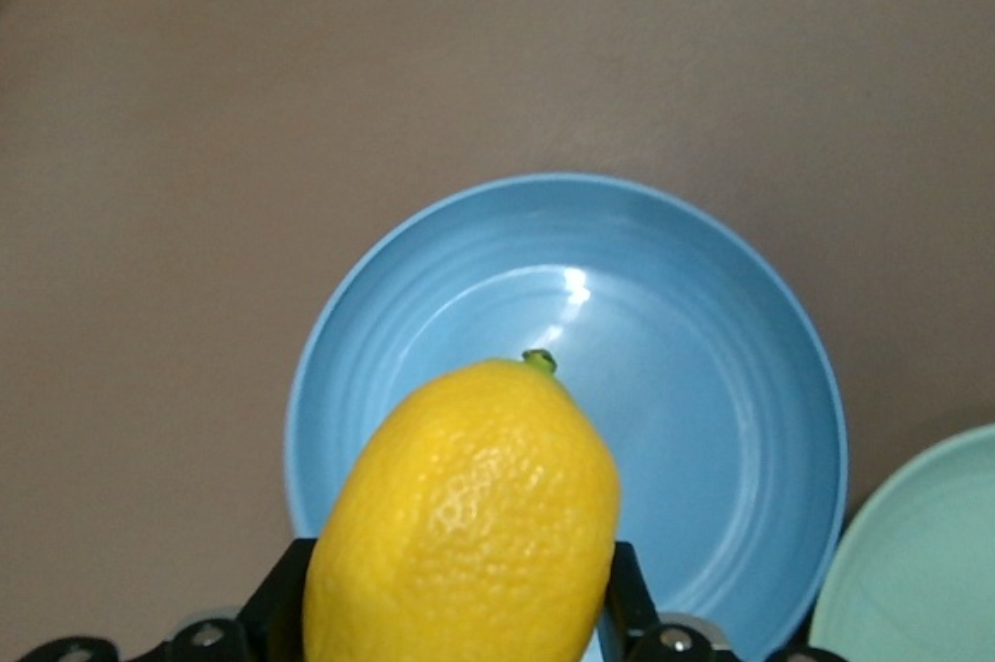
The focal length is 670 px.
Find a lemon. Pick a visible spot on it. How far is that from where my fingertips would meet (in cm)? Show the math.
Where the fingertips would meet: pixel (461, 589), depth ≈ 16.4 cm
Lemon: pixel (464, 553), depth ≈ 11.4 cm
Ahead = object depth − fingertip depth = 11.4 − 16.4 = -5.0 cm
Right of the fingertips ≈ 0.4 cm
Down from the fingertips ≈ -2.5 cm
Distance = √(ahead² + right² + down²) = √((-5.0)² + 0.4² + (-2.5)²) = 5.6 cm
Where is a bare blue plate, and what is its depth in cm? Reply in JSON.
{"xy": [702, 417], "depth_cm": 25.5}
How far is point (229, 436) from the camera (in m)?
0.256
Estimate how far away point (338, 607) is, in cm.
11.8
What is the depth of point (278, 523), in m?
0.248
